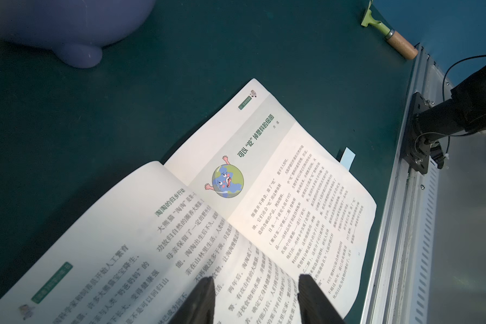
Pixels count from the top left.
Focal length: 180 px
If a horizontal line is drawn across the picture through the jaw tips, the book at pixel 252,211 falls above it.
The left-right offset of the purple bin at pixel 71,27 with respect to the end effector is 5.4 in to the left.
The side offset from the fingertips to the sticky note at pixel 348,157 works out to 5.5 in to the right.
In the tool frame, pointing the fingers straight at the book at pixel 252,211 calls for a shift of 0.2 in to the left and 1.6 in down.
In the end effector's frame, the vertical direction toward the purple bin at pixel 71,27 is up.
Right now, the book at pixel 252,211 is 3.9 in from the gripper tips.
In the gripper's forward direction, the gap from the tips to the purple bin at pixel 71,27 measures 4.0 in.
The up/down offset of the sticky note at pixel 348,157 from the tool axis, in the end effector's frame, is 1.1 in down.
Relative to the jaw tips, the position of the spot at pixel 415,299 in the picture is lower.
